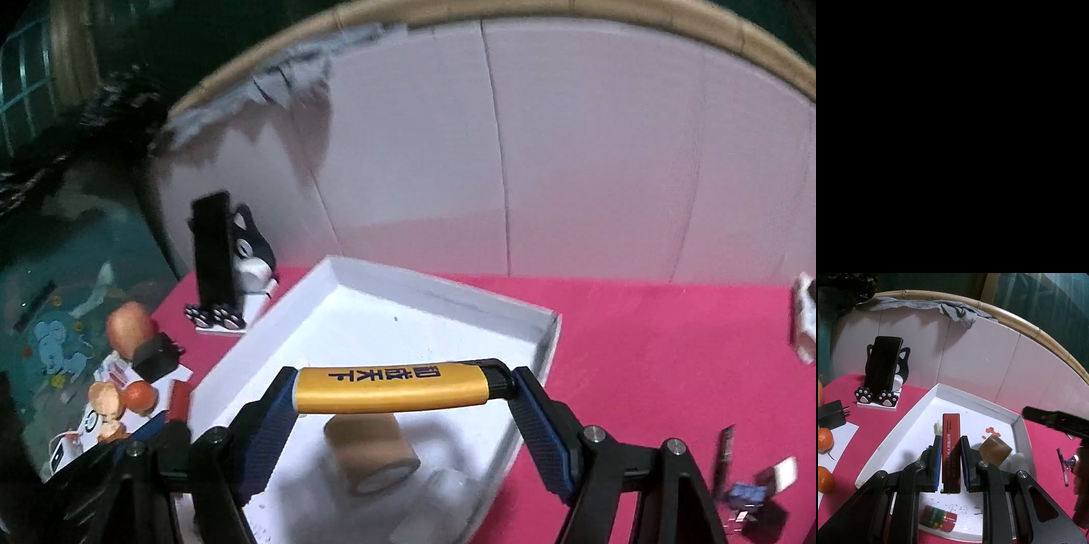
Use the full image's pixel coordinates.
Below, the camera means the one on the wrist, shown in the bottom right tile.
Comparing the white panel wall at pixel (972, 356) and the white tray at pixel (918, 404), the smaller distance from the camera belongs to the white tray.
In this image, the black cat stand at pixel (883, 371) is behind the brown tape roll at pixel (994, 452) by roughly 56 millimeters.
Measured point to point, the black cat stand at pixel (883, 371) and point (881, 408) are 84 millimeters apart.
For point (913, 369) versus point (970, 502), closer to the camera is point (970, 502).
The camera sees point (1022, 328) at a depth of 297 millimeters.
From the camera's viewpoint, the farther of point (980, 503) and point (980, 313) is point (980, 313).
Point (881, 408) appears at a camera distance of 248 millimeters.
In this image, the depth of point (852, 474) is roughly 126 millimeters.
